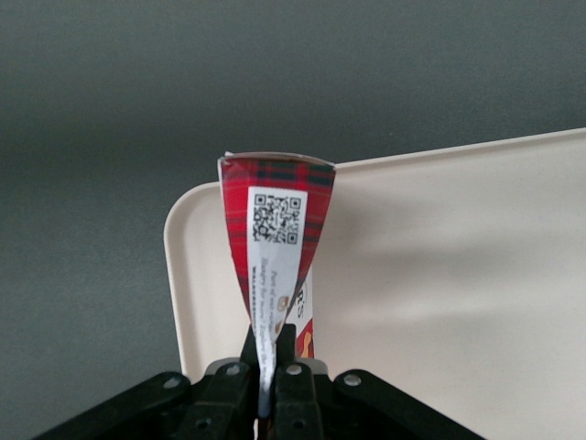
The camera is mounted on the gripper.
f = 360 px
Tell me which of pixel column 118, row 285 and the red cookie box @ column 276, row 230 sits nearer to the lens.

The red cookie box @ column 276, row 230

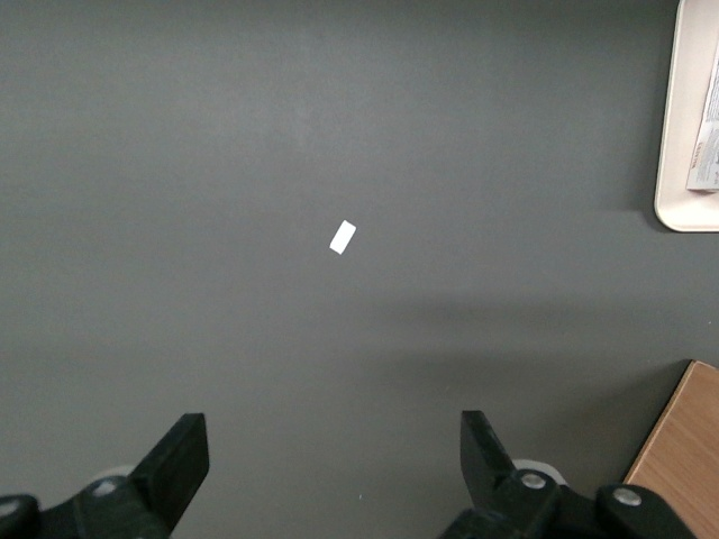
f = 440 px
Tell me which of pixel column 574, row 483 and the tray @ column 674, row 136 sits nearer to the lens.

The tray @ column 674, row 136

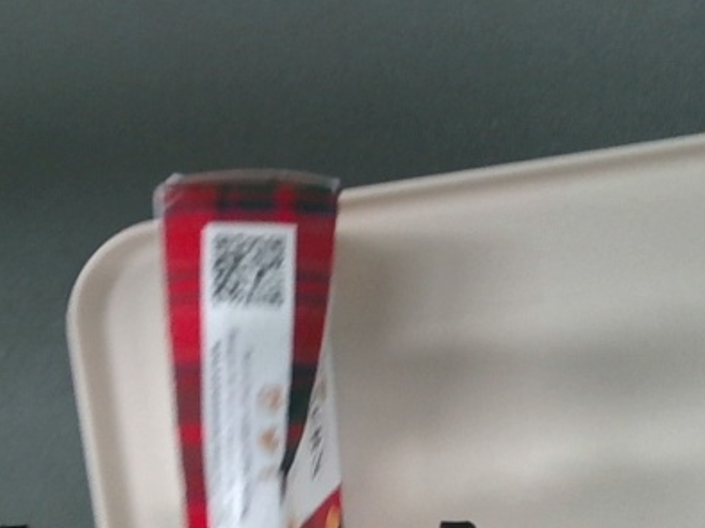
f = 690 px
Tell me which of the red cookie box @ column 252, row 441 and pixel column 622, row 384 sits nearer to the lens.

The red cookie box @ column 252, row 441

